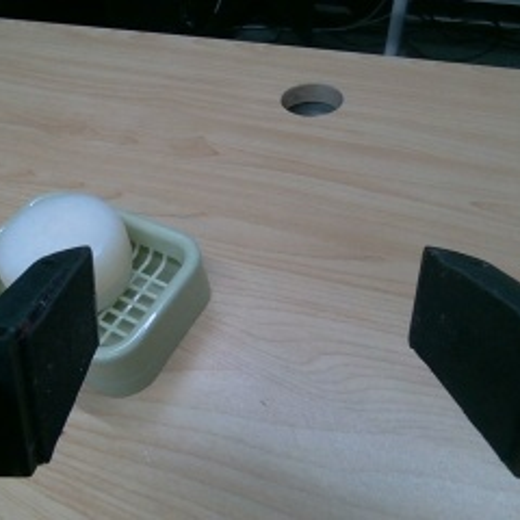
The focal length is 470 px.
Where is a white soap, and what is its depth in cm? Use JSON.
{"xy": [68, 222], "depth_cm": 23.3}
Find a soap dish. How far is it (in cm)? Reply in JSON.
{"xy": [144, 323], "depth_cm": 21.6}
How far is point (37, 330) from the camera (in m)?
0.070
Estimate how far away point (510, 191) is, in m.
0.292
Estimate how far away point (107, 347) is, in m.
0.211
